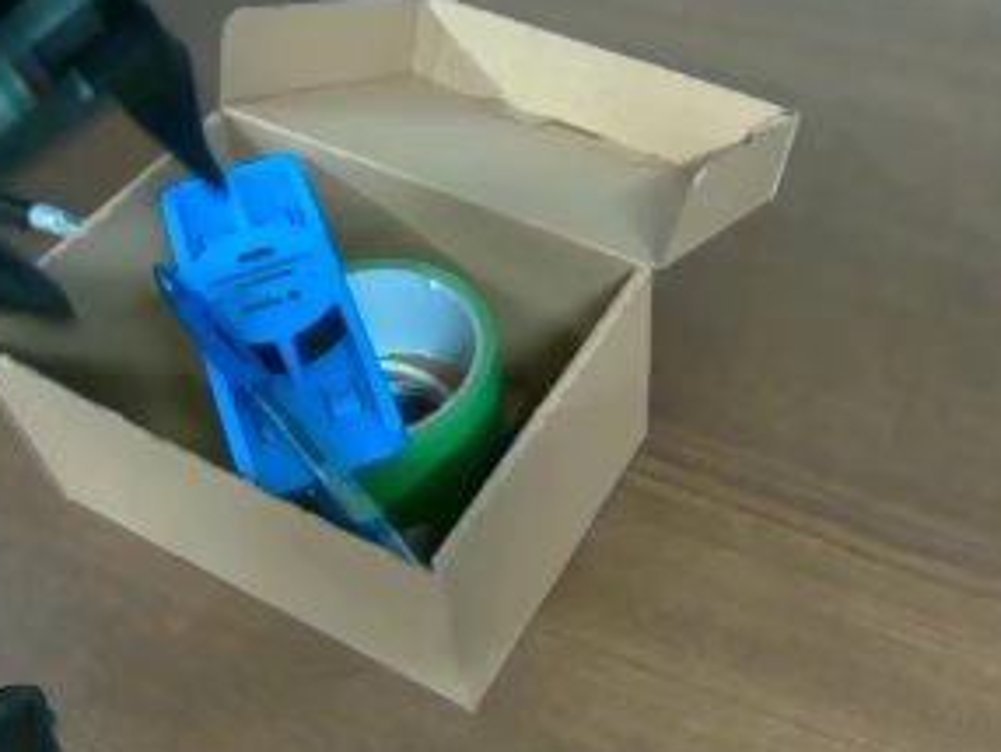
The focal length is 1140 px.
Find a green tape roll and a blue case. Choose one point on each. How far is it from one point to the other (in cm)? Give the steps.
Green tape roll: pixel (428, 320), depth ≈ 43.3 cm
Blue case: pixel (250, 239), depth ≈ 40.1 cm
Offset in the image plane ≈ 6.5 cm
Depth offset = 43.3 − 40.1 = 3.2 cm
Straight-line distance = √(offset in the image plane² + depth offset²) = √(6.5² + 3.2²) = 7.2 cm
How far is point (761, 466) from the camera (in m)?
0.459
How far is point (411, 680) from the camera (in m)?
0.402
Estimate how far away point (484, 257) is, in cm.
43.8
